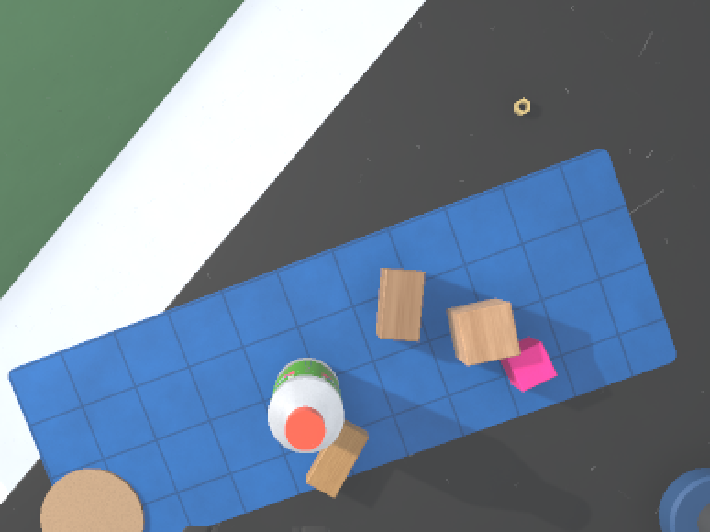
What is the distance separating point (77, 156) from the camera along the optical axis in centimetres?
105.1

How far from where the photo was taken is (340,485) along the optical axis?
0.56m

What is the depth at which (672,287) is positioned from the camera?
599 millimetres

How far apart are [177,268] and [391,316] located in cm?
78.9

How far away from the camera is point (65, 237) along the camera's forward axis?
1203mm

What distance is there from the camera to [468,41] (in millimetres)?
579

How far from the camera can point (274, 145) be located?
1228 mm

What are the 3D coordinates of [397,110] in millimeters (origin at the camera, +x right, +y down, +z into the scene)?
(37, -143, 576)

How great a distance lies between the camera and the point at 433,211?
58.1cm

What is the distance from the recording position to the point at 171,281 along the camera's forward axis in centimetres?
122.0

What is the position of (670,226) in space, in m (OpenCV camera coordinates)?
(0.289, -0.035, 0.597)
